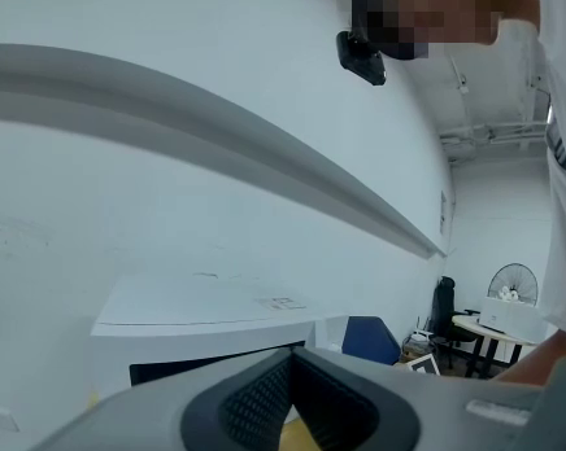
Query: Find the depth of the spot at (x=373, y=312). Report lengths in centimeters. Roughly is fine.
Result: About 130 cm
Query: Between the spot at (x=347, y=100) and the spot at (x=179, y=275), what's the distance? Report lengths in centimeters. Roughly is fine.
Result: About 102 cm
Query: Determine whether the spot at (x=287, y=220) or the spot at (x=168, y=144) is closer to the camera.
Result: The spot at (x=168, y=144)
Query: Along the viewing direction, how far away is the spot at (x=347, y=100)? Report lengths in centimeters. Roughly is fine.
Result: About 85 cm
